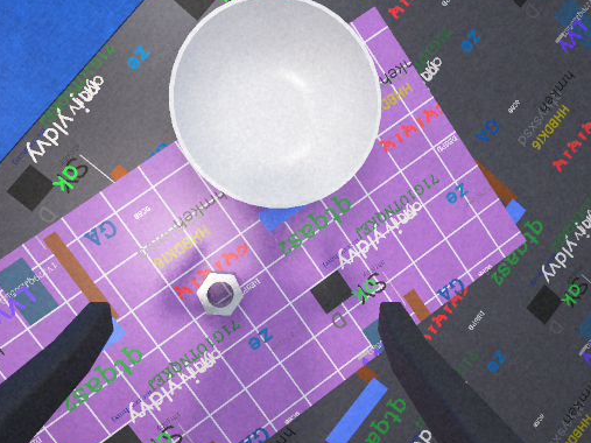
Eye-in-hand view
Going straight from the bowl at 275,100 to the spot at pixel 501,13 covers twenty-two centimetres.
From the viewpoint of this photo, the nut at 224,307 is thirty-six centimetres away.
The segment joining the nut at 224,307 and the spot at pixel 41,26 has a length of ninety centimetres.
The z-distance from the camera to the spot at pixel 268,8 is thirty-five centimetres.
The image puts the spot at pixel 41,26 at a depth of ninety-six centimetres.
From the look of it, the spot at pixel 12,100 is ninety-five centimetres from the camera.
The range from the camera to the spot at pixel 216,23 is thirty-four centimetres.
